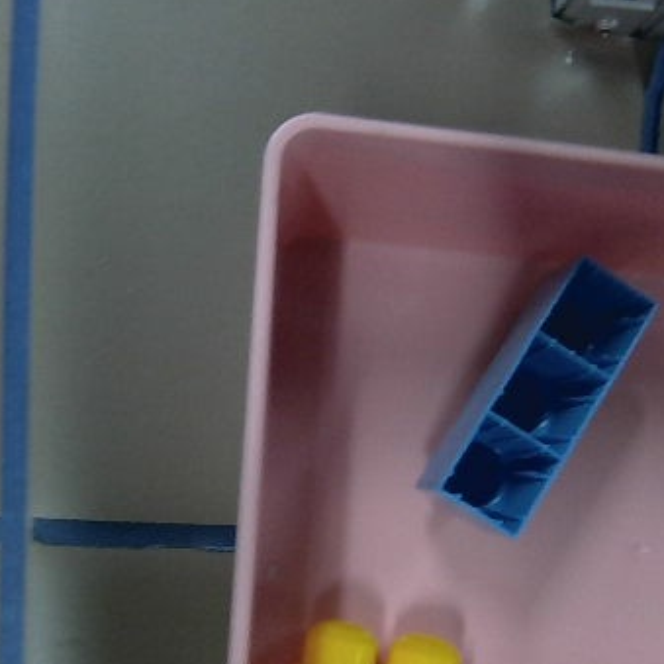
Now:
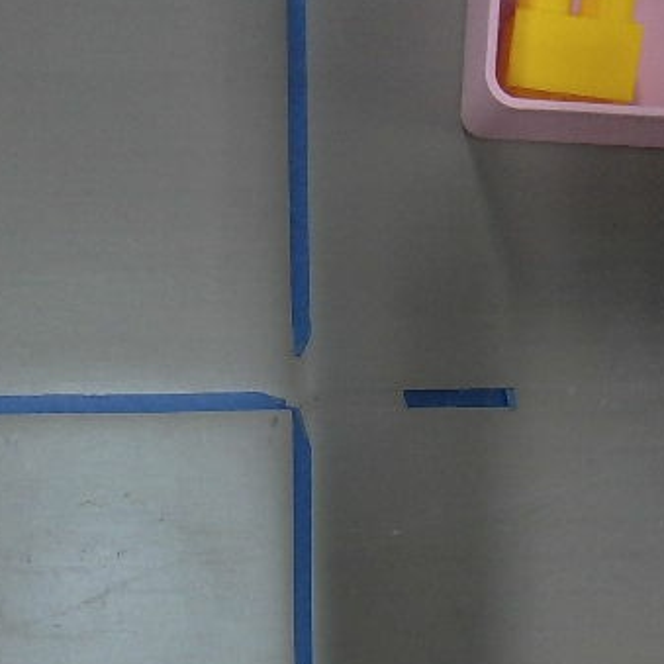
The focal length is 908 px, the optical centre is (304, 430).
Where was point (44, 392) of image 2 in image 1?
out of view
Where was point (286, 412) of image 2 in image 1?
out of view
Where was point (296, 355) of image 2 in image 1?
out of view
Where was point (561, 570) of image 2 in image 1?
out of view
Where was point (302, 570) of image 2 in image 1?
out of view
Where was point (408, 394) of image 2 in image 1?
out of view
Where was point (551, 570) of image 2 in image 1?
out of view
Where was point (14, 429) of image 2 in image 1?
out of view
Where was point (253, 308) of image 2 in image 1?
out of view
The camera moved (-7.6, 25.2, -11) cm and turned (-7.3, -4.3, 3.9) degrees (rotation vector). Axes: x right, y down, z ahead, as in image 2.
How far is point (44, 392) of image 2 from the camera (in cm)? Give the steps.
Match in image 1: out of view, so can't triangulate
Estimated depth ≈ 49.1 cm
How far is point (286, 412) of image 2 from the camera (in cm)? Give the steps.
Match in image 1: out of view, so can't triangulate
Estimated depth ≈ 49.5 cm
